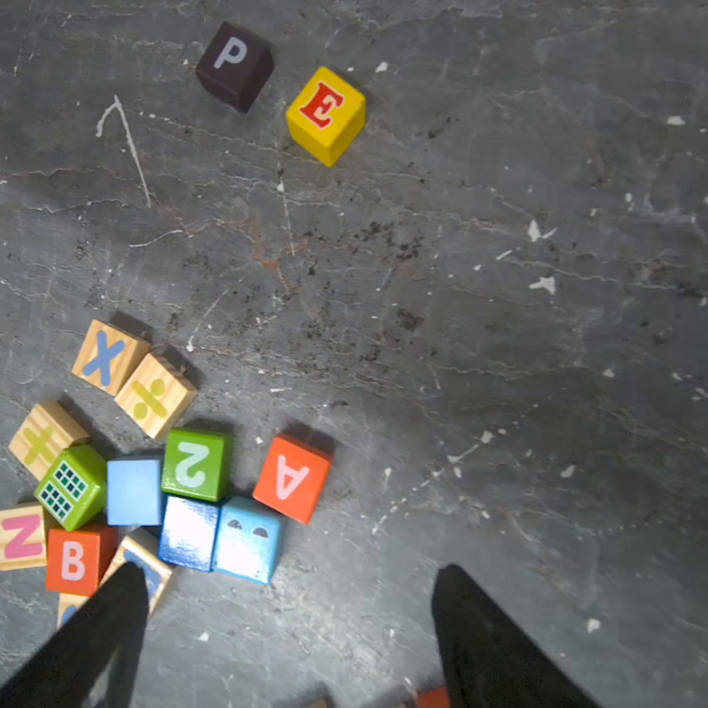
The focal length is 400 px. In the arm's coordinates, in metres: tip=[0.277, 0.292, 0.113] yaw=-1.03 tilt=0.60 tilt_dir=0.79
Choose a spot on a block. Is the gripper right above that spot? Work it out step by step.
Block: at (294, 475)
Where the gripper would land: (332, 487)
Offset right in the image ~ -0.017 m
Offset up in the image ~ 0.007 m
Image right, in the arm's axes = (cos(yaw), sin(yaw)) = (cos(-1.03), sin(-1.03)) = (0.515, -0.857)
Image up, in the arm's axes = (-sin(yaw), cos(yaw)) = (0.857, 0.515)
Move = offset right * image right + offset up * image up = -0.017 * (0.515, -0.857) + 0.007 * (0.857, 0.515) = (-0.003, 0.018) m
Goal = tip + move = (0.277, 0.292) + (-0.003, 0.018) = (0.274, 0.310) m
Distance to move = sqrt((-0.003)**2 + 0.018**2) = 0.018 m
Lined up (within 0.02 m)? 0.018 < 0.02, so yes
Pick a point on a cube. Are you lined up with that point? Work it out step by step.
Cube: at (246, 547)
Where the gripper would land: (332, 487)
Offset right in the image ~ -0.039 m
Offset up in the image ~ -0.023 m
Image right, in the arm's axes = (cos(yaw), sin(yaw)) = (cos(-1.03), sin(-1.03)) = (0.515, -0.857)
Image up, in the arm's axes = (-sin(yaw), cos(yaw)) = (0.857, 0.515)
Move = offset right * image right + offset up * image up = -0.039 * (0.515, -0.857) + (-0.023) * (0.857, 0.515) = (-0.040, 0.022) m
Goal = tip + move = (0.277, 0.292) + (-0.040, 0.022) = (0.237, 0.314) m
Distance to move = sqrt((-0.040)**2 + 0.022**2) = 0.046 m
Lined up (within 0.02 m)? 0.046 >= 0.02, so no
